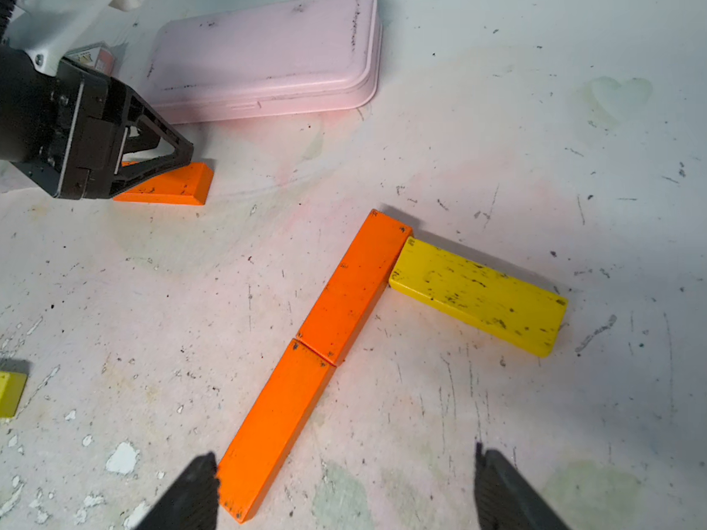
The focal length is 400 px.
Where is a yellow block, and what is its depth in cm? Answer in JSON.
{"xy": [500, 305], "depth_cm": 21.2}
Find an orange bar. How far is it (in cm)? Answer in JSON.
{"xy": [273, 424], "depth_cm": 22.1}
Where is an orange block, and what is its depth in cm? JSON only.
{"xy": [359, 280], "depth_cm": 23.8}
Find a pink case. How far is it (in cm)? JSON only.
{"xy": [281, 58], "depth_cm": 29.8}
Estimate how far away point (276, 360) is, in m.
0.250
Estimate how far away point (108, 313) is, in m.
0.300
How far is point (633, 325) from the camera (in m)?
0.205
